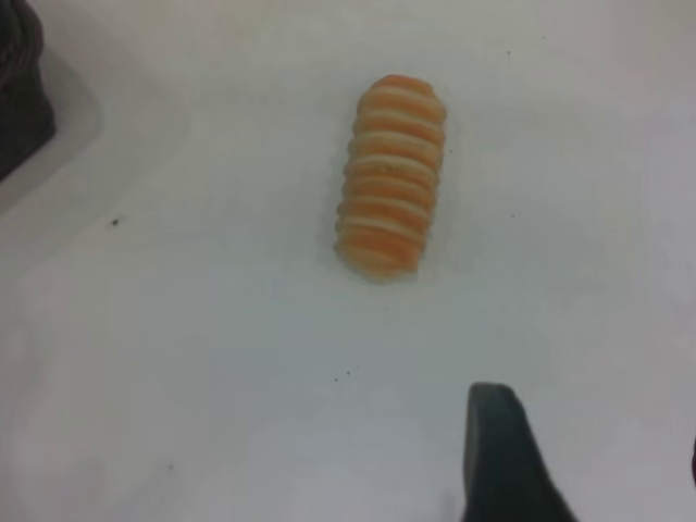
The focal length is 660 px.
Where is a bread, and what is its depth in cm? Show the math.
Location: (392, 175)
Edge pixels: (374, 279), (409, 77)
Apparent span = sqrt((409 - 374)^2 + (279 - 77)^2) = 205 px
Real span ≈ 14.2 cm
Depth = focal length * real span / apparent span = 660 * 14.2 / 205 = 45.7 cm
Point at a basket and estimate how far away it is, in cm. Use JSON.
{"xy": [22, 98], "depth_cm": 43.5}
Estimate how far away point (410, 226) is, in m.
0.414
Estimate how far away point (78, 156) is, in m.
0.486
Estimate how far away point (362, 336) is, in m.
0.426
